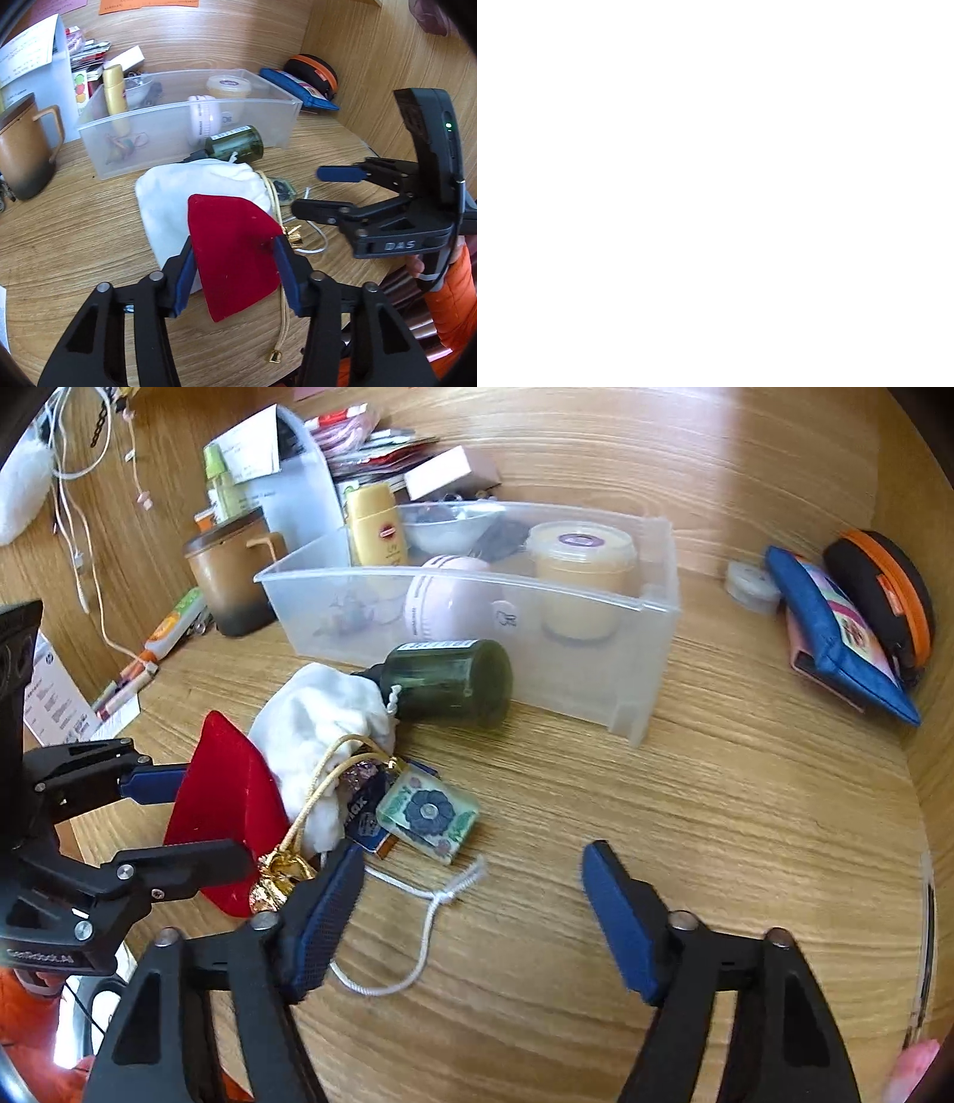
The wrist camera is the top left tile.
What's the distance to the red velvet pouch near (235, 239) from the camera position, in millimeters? 113
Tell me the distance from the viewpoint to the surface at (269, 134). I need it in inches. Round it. 9
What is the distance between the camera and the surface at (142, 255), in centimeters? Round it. 13
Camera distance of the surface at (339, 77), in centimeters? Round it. 36
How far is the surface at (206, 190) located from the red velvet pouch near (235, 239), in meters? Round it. 0.04
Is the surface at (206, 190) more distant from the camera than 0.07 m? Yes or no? Yes.
